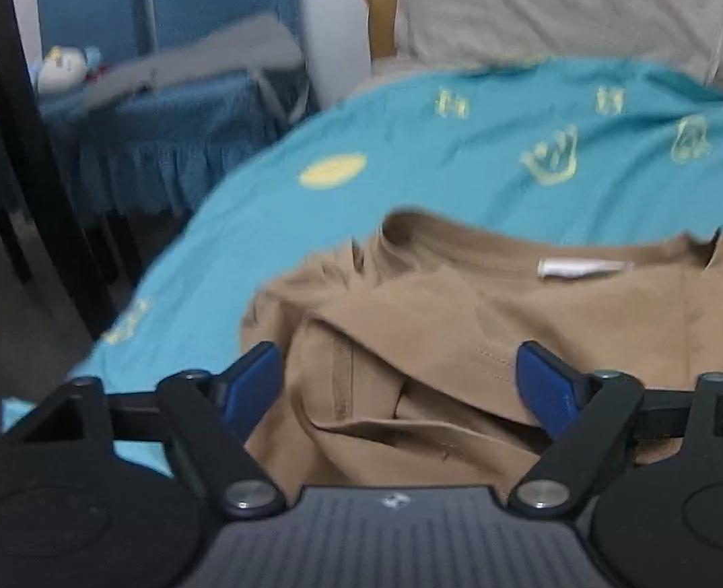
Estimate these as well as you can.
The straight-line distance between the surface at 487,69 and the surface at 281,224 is 41cm.
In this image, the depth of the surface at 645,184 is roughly 35cm.
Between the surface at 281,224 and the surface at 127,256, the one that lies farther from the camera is the surface at 127,256.
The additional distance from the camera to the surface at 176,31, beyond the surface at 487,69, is 37cm.
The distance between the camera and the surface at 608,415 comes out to 8cm.
